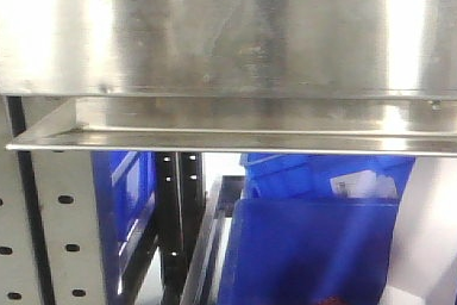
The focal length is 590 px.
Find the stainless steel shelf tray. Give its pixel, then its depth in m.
(424, 57), 0.293 m
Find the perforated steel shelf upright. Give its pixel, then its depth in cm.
(41, 259), 51.4 cm
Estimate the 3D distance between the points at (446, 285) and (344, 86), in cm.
66.7
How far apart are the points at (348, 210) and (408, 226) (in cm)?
9.2
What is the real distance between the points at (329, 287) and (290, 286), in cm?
6.1
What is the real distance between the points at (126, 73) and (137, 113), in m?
0.044
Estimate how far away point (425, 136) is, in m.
0.334
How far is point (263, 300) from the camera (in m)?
0.941
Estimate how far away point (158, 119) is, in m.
0.343
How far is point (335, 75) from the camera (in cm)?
29.7
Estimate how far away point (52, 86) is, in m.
0.307
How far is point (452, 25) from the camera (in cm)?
28.8
